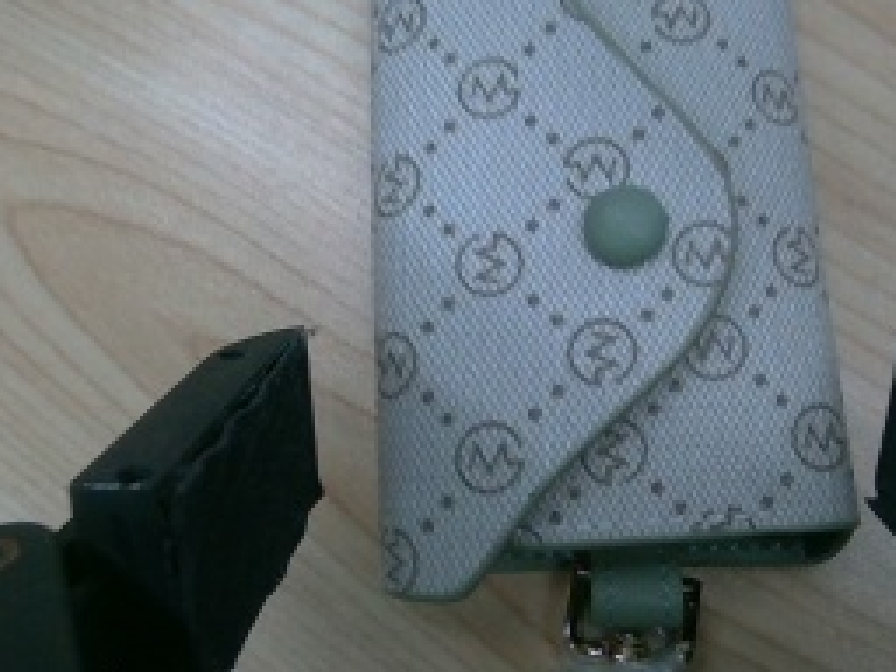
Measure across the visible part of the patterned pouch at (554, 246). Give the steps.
Physical size ≈ 5.9 cm
Edge pixels: (375, 251), (816, 239)
Size in the image = √((816 - 375)² + (251 - 239)²) = 441 px
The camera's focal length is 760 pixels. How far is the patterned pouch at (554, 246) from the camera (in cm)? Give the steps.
Distance from the camera = focal length × physical size / size in the image = 760 × 5.9 / 441 = 10.2 cm
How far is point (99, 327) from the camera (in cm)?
12.0
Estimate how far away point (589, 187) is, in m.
0.097
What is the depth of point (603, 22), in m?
0.107
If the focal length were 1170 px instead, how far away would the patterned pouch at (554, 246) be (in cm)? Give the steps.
Distance from the camera = focal length × physical size / size in the image = 1170 × 5.9 / 441 = 15.7 cm
